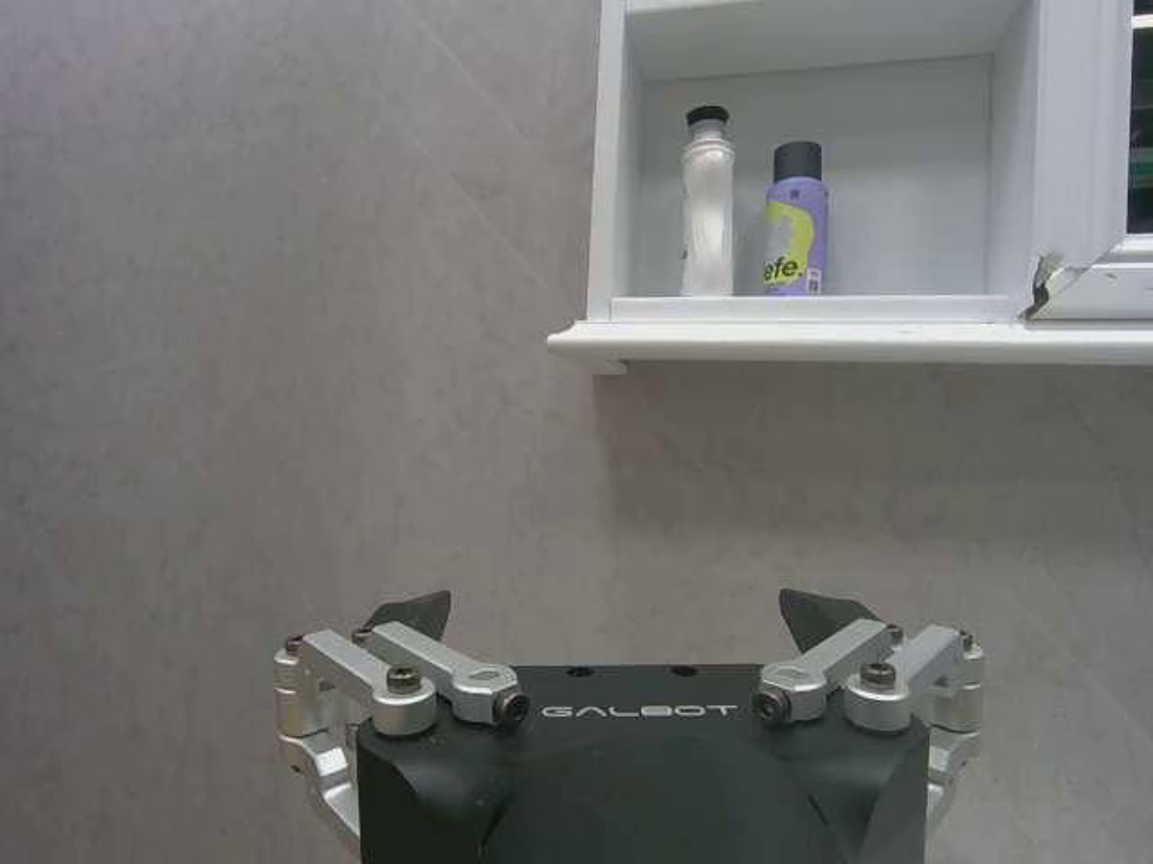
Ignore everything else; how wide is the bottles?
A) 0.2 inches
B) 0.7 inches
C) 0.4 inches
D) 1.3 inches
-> D
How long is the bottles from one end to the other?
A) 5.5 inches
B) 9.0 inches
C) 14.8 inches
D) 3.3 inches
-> A
